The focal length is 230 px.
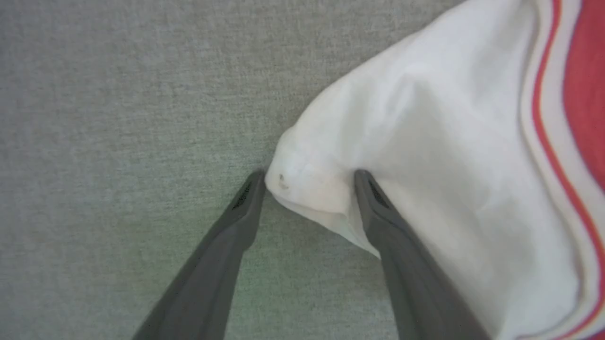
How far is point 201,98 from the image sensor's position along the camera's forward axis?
0.285 feet

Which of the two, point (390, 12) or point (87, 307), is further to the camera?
point (87, 307)

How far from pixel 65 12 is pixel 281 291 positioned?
146 mm

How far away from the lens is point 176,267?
10.4 centimetres

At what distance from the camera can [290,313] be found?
108 mm

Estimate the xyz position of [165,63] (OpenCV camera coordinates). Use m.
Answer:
(-0.051, -0.037, 0.085)

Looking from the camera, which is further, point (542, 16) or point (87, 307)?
point (87, 307)

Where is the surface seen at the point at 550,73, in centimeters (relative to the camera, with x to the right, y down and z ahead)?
(9.2, -3.3, 8.1)

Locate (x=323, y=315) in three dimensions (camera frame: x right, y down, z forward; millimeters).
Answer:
(10, 74, 108)

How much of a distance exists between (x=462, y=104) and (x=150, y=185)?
12.8 cm

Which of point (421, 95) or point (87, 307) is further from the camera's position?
point (87, 307)

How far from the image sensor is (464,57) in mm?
82

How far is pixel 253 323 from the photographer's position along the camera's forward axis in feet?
0.363

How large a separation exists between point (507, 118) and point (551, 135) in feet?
0.059

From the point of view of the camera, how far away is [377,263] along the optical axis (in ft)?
0.328

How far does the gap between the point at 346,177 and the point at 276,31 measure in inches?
2.40

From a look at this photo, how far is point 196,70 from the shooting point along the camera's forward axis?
0.279ft

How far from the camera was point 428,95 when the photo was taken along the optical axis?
84mm

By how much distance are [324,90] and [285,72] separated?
1.6 cm

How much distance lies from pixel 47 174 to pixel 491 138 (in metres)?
0.187

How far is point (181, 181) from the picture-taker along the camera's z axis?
0.094m
